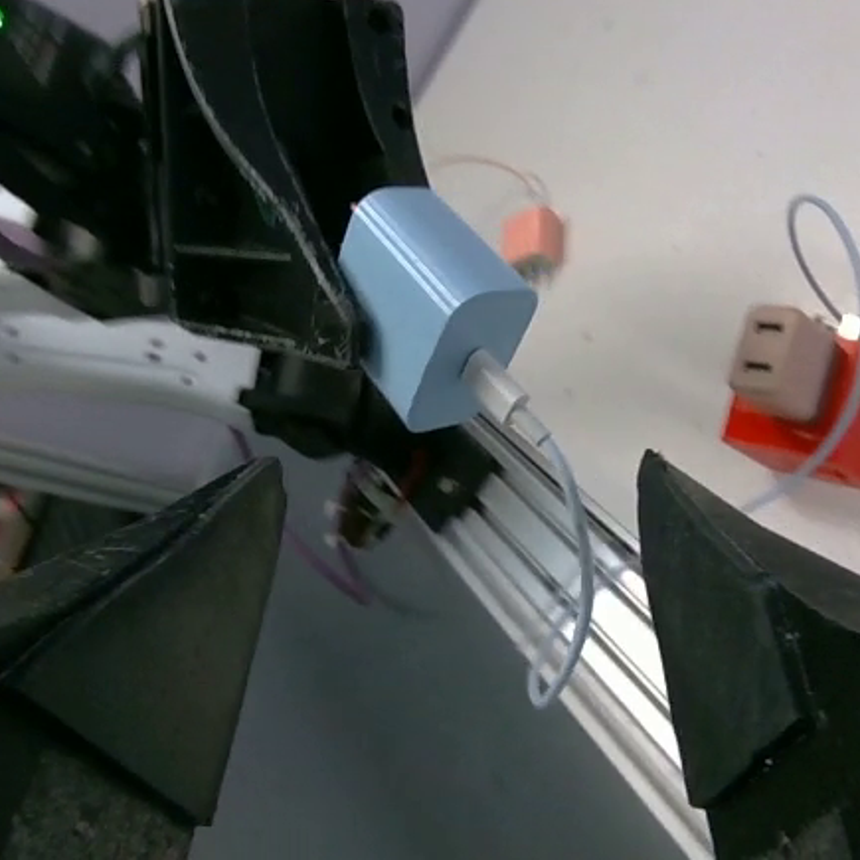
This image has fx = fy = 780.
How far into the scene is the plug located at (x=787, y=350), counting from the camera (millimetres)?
Looks like 317 millimetres.
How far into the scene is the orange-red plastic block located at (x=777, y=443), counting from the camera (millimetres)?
Looks like 357 millimetres.
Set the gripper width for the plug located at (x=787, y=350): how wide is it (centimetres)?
It's about 4.3 centimetres across.
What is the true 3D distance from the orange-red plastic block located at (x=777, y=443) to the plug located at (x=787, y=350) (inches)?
About 2.3 inches, straight-line.
